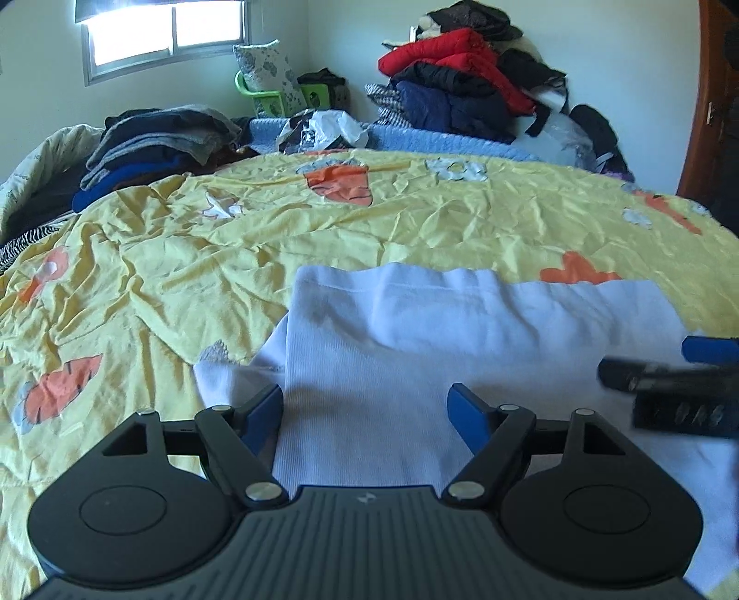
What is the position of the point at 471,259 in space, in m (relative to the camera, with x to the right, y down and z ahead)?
(0.089, -0.041, 0.282)

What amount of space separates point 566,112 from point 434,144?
1.443m

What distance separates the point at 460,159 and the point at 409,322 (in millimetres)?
403

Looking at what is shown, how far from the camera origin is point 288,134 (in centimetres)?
63.0

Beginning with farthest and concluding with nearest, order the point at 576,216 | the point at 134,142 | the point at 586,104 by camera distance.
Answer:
the point at 586,104 > the point at 134,142 > the point at 576,216

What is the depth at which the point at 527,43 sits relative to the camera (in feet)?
4.121

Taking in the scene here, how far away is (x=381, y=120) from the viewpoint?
4.590ft

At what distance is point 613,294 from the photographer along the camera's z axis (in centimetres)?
23.6

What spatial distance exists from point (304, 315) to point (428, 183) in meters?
0.307

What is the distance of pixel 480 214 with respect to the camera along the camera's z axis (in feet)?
1.186

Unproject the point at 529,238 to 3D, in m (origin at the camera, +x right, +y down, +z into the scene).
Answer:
(0.155, -0.065, 0.300)

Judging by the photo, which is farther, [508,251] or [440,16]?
[440,16]

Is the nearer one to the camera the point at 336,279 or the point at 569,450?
the point at 569,450

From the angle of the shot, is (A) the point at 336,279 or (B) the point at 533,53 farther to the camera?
(B) the point at 533,53

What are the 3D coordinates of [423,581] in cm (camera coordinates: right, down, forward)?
(0.9, 4.1, 3.9)

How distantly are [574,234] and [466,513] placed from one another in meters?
0.366

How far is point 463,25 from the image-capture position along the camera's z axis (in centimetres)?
108.5

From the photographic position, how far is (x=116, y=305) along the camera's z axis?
0.768 ft

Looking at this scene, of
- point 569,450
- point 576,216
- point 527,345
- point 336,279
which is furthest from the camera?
point 576,216

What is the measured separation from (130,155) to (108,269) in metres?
0.277

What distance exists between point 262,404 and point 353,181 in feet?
1.220

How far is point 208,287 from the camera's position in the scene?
0.249m

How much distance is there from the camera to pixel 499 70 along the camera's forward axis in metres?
1.149
